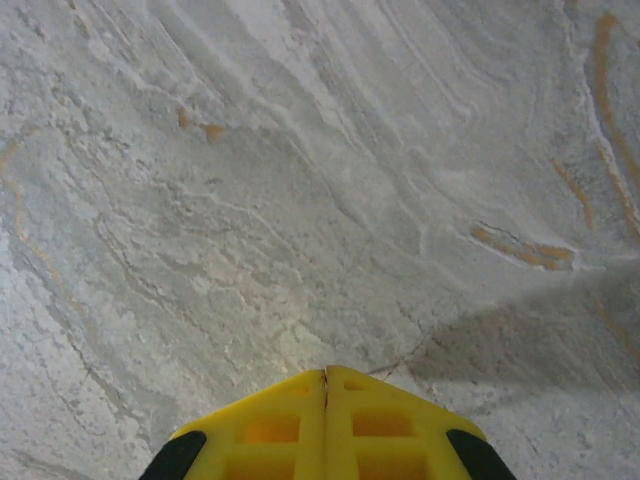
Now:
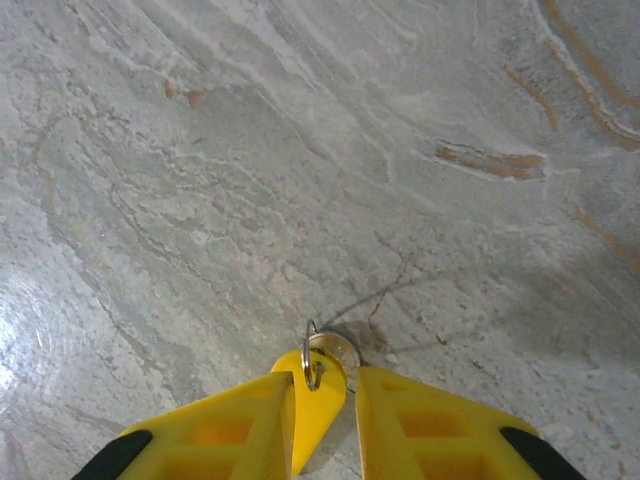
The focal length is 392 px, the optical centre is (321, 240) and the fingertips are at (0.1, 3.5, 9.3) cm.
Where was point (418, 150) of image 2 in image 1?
[454, 227]
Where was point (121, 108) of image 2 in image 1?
[121, 129]
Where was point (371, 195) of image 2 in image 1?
[399, 265]
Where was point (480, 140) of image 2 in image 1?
[517, 226]
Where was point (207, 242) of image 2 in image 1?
[210, 291]
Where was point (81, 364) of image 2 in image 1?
[37, 406]
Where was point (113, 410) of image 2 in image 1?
[73, 457]
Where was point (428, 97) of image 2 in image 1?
[473, 176]
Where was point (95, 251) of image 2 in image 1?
[69, 284]
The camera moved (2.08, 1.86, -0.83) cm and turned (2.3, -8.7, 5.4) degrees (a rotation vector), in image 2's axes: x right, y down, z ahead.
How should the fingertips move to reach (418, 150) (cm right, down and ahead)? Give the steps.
Same point in image 1: (454, 227)
Lens distortion: small
Corrected for the turn = (454, 227) rotated by (-2.3, 8.7, -5.4) degrees = (523, 226)
Shift in x = 523 - 418 = 105 px
Pixels from centre = 523 - 321 = 202 px
Depth = (focal length * move right - pixels from centre * move ahead) / shift = (392 * 2.08 - 202 * (-0.83)) / 105 = (815.36 - (-167.66)) / 105 = 983.02 / 105 = 9.4 cm
Right of the camera = (x - centre x) * depth / focal length = (418 - 321) * 9.4 / 392 = 2.3 cm
Down from the camera = (y - centre y) * depth / focal length = (150 - 240) * 9.4 / 392 = -2.2 cm
Offset = (right, down, depth) - fingertips = (2.3, -2.2, 9.4) - (0.1, 3.5, 9.3) = (2.2, -5.7, 0.1) cm
Between the fingers? no
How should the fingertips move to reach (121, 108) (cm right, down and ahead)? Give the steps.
Same point in image 1: (121, 129)
Lens distortion: small
Corrected for the turn = (121, 129) rotated by (-2.3, 8.7, -5.4) degrees = (185, 167)
Shift in x = 185 - 121 = 64 px
Pixels from centre = 185 - 321 = -136 px
Depth = (focal length * move right - pixels from centre * move ahead) / shift = (392 * 2.08 - (-136) * (-0.83)) / 64 = (815.36 - 112.88) / 64 = 702.48 / 64 = 11.0 cm
Right of the camera = (x - centre x) * depth / focal length = (121 - 321) * 11.0 / 392 = -5.6 cm
Down from the camera = (y - centre y) * depth / focal length = (108 - 240) * 11.0 / 392 = -3.7 cm
Offset = (right, down, depth) - fingertips = (-5.6, -3.7, 11.0) - (0.1, 3.5, 9.3) = (-5.7, -7.2, 1.7) cm
Between the fingers? no
